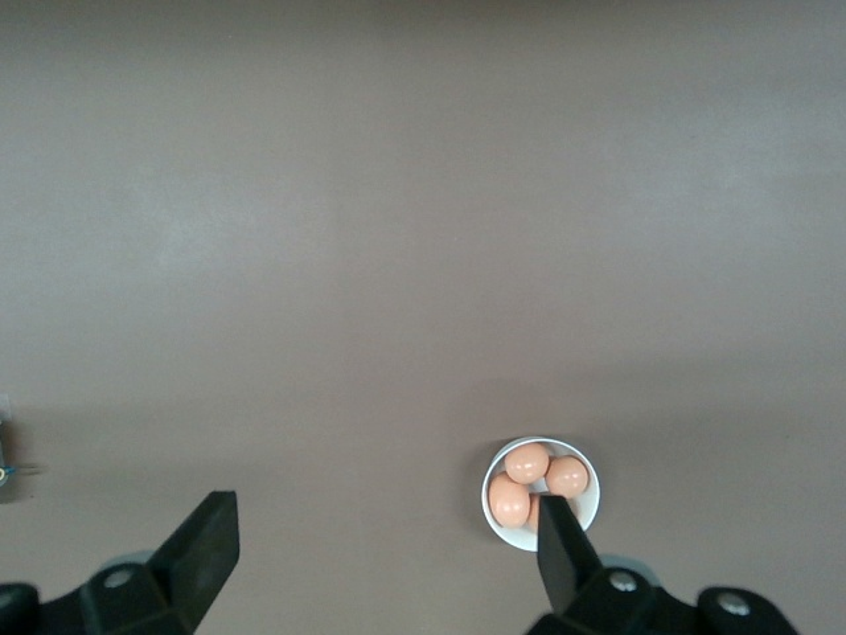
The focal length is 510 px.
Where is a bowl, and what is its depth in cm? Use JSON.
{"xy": [586, 503], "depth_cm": 51.7}
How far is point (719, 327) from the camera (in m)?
0.54
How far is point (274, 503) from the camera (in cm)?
56.4
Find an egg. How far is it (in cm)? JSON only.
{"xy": [526, 462], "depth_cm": 50.6}
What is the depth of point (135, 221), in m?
0.54
